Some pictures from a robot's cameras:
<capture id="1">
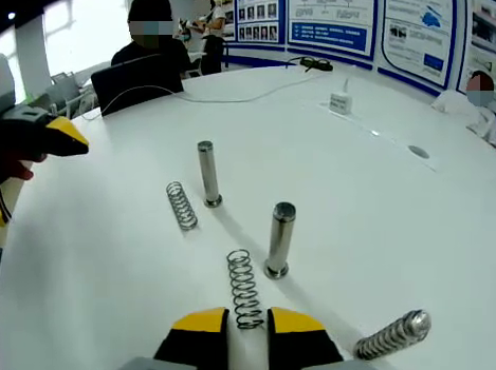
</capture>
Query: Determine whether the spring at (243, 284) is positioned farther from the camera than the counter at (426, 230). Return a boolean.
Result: false
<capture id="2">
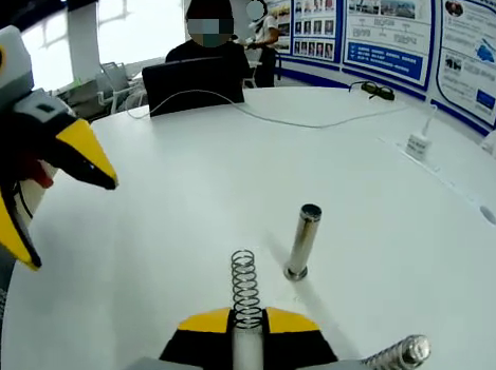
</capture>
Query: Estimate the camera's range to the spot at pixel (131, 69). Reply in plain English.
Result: In this image, the depth of the spot at pixel (131, 69) is roughly 3.507 meters.
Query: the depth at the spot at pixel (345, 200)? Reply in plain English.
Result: The z-distance from the camera to the spot at pixel (345, 200) is 0.211 meters.
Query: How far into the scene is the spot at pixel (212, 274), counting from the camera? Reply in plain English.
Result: The spot at pixel (212, 274) has a depth from the camera of 0.144 meters.
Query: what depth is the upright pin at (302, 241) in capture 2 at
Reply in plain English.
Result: In camera coordinates, the upright pin at (302, 241) in capture 2 has a depth of 0.120 meters.
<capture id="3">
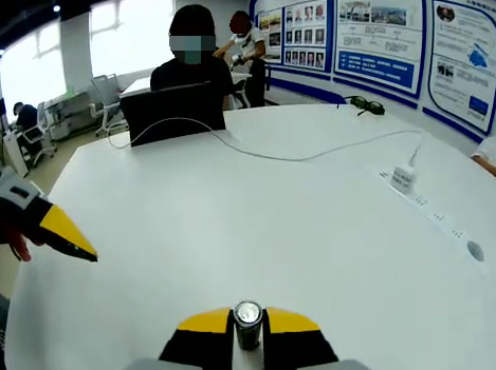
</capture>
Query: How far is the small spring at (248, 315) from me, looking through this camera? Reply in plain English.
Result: The z-distance from the camera to the small spring at (248, 315) is 0.103 meters.
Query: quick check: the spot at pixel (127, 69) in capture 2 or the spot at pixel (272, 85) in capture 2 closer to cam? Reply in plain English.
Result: Between the spot at pixel (272, 85) in capture 2 and the spot at pixel (127, 69) in capture 2, the nearer to the camera turns out to be the spot at pixel (272, 85) in capture 2.
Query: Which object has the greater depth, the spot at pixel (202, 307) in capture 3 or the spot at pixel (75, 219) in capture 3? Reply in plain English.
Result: Between the spot at pixel (202, 307) in capture 3 and the spot at pixel (75, 219) in capture 3, the greater distance from the camera belongs to the spot at pixel (75, 219) in capture 3.
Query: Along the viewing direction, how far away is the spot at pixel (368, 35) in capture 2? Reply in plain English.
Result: The scene depth at the spot at pixel (368, 35) in capture 2 is 1.783 meters.
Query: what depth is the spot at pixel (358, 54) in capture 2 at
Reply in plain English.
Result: From the lens, the spot at pixel (358, 54) in capture 2 is about 2.040 meters away.
